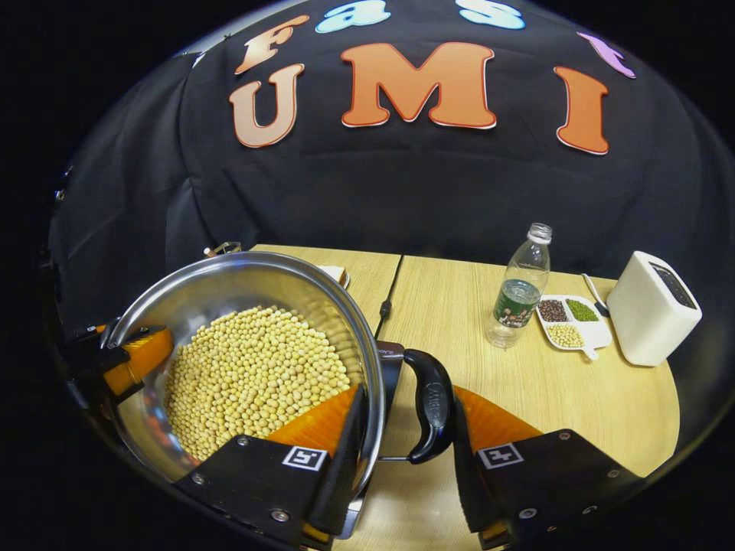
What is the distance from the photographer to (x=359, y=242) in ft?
2.43

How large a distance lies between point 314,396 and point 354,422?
8.7 cm

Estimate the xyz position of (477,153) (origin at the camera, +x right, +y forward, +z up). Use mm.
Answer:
(250, 498, 340)

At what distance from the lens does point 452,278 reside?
0.56m

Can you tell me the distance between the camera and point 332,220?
710 mm

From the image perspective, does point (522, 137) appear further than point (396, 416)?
Yes

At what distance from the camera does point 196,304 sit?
8.57 inches

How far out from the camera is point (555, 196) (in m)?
0.48

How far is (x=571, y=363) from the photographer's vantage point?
0.945 feet

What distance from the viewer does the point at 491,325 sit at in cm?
36.4

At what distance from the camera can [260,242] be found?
81.6cm

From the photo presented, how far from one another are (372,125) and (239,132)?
0.38m

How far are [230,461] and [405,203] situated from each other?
664 mm

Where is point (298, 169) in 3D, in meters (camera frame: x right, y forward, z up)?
(-0.193, 0.617, 0.330)

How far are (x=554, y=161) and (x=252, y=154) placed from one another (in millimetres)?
794

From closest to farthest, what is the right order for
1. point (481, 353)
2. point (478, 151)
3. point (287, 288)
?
point (287, 288)
point (481, 353)
point (478, 151)

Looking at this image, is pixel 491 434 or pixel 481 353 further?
pixel 481 353

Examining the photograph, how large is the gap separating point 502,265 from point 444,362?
45.1cm

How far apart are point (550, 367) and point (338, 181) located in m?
0.67

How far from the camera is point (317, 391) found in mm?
168

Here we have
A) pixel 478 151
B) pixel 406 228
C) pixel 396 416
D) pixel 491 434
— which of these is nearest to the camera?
pixel 491 434

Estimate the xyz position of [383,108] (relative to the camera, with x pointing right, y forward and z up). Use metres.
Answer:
(0.025, 0.480, 0.459)

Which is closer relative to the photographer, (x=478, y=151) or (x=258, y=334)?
(x=258, y=334)
